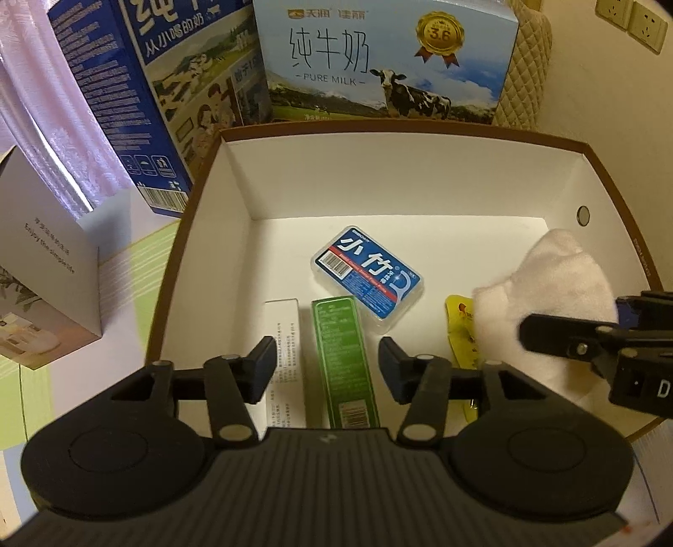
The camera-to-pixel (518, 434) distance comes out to 0.053 m.
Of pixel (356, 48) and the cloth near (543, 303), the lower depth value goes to the cloth near (543, 303).
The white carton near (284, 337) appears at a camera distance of 0.216 m.
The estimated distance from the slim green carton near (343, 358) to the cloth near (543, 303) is 0.122 m.
